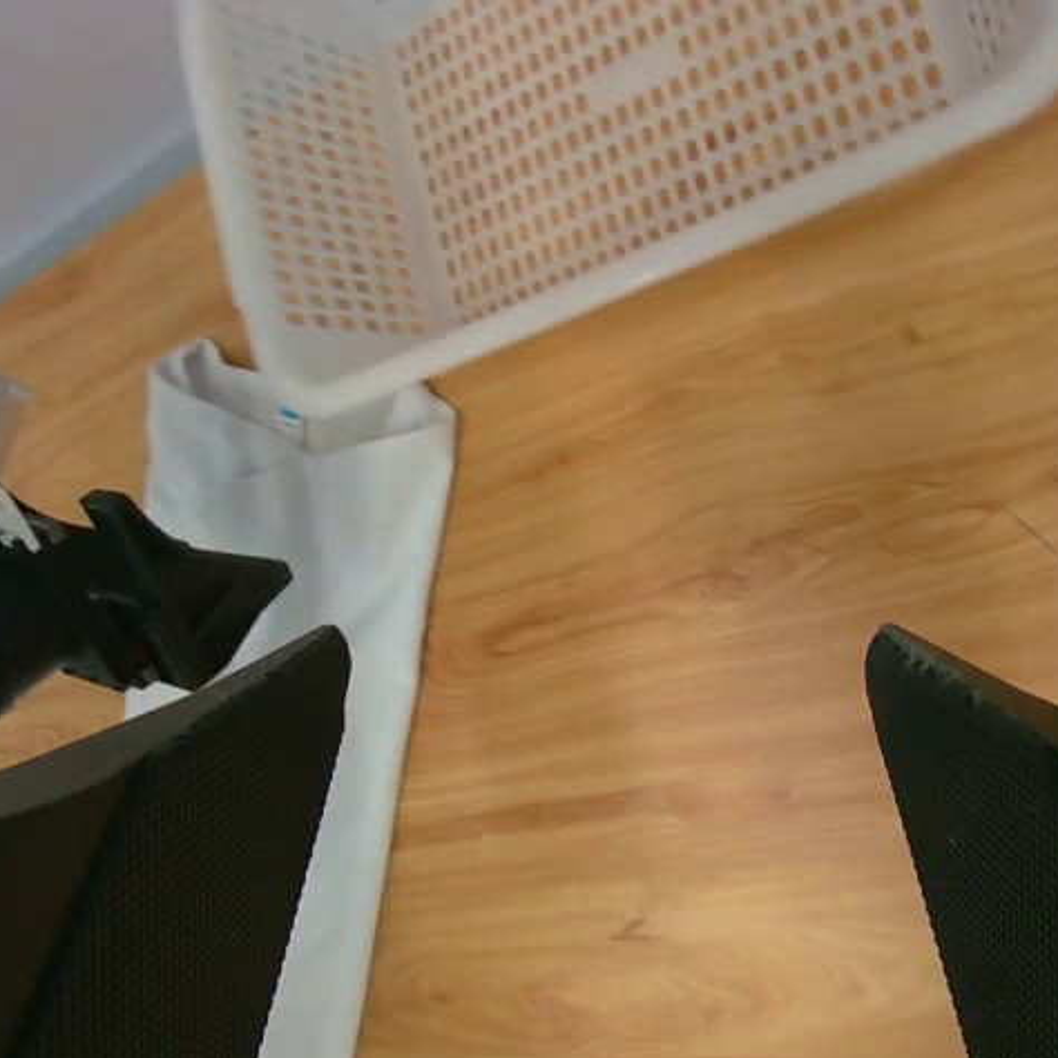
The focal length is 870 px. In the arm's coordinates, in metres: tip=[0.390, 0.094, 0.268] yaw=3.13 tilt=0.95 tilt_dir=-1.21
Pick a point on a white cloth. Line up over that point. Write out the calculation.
White cloth: at (340, 496)
Spot straight below the gripper: (876, 574)
Error right in the picture ≈ -0.301 m
Error up in the picture ≈ 0.040 m
Picture right, in the arm's axes = (cos(yaw), sin(yaw)) = (cos(3.13), sin(3.13)) = (-1.000, 0.012)
Picture up, in the arm's axes = (-sin(yaw), cos(yaw)) = (-0.012, -1.000)
Move = error right * picture right + error up * picture up = -0.301 * (-1.000, 0.012) + 0.040 * (-0.012, -1.000) = (0.301, -0.044) m
Goal = tip + move = (0.390, 0.094) + (0.301, -0.044) = (0.691, 0.050) m
Distance to move = sqrt(0.301^2 + (-0.044)^2) = 0.304 m
Lined up to begin with (within 0.02 m)? 0.304 >= 0.02, so no
